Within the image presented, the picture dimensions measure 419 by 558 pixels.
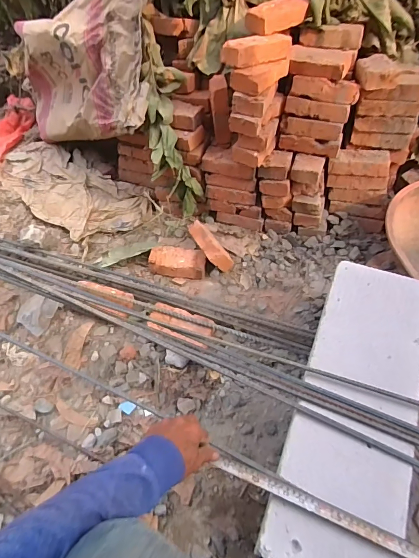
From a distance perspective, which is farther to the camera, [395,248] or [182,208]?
[182,208]

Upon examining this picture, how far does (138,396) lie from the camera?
2.765ft

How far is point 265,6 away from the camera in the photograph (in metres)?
0.877

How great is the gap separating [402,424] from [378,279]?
0.974 feet

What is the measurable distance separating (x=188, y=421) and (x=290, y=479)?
0.191m

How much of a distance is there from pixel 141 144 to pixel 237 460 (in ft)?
2.829

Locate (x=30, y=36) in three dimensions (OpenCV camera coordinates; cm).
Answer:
(-50.5, -68.5, 105.3)

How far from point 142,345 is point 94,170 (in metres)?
0.622

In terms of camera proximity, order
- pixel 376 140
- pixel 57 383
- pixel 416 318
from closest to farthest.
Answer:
pixel 416 318 < pixel 57 383 < pixel 376 140

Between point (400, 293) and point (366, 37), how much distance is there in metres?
0.659

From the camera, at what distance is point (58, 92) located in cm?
116.6

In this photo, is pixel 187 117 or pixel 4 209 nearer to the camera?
pixel 187 117

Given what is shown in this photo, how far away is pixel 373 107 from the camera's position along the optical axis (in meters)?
0.923

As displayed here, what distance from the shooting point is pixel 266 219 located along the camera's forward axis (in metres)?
1.069

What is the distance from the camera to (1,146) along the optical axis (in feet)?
4.216

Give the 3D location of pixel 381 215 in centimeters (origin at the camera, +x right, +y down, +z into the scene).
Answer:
(46.8, -17.3, 101.4)

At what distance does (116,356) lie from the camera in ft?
2.991

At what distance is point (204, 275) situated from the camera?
1.016m

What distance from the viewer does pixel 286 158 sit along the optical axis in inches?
38.51

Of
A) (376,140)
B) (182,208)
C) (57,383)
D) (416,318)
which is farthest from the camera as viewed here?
(182,208)

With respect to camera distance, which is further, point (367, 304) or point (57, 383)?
point (57, 383)

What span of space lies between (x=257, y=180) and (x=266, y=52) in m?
0.294

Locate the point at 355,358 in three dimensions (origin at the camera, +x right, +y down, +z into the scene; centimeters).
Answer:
(27.7, 15.1, 70.9)
